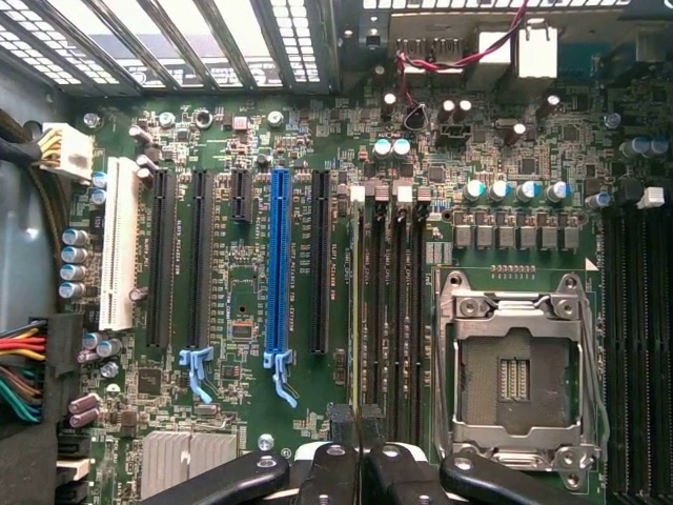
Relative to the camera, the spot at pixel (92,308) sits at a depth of 21.3 centimeters.
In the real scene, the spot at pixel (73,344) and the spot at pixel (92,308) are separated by 1.9 centimeters, point to point.
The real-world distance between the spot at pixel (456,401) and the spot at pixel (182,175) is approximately 17.9 centimeters.
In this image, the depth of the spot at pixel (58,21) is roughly 16.0 centimeters.
